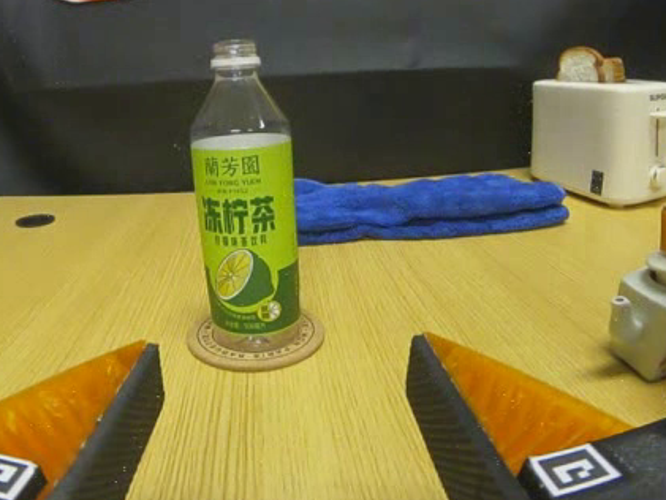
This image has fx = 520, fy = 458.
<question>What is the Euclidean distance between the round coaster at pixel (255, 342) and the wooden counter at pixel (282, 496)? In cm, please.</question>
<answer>12.3 cm</answer>
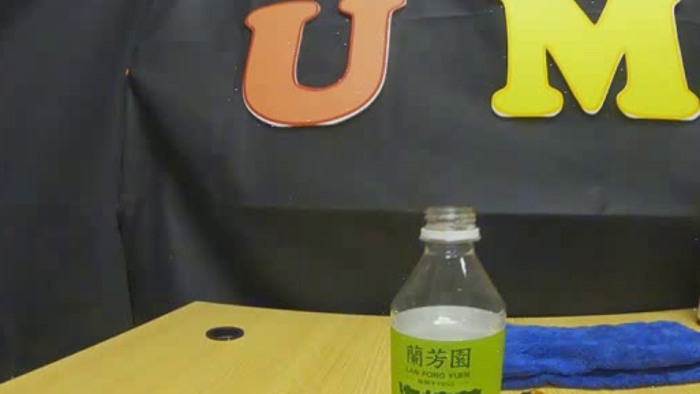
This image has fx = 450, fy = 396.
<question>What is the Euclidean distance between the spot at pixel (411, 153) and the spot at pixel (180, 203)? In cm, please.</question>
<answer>41.2 cm</answer>
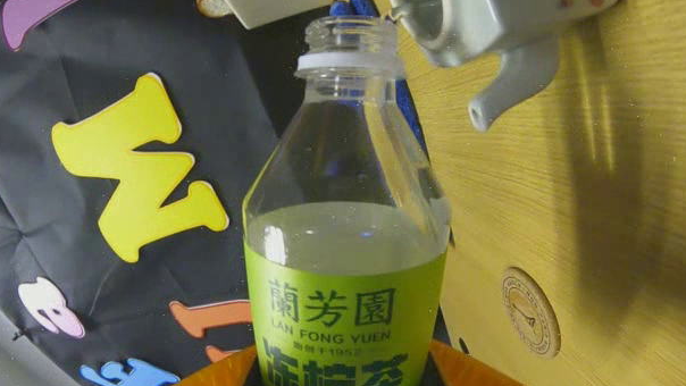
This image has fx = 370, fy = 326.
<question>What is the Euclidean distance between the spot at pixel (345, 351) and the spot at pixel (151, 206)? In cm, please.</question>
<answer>63.0 cm</answer>
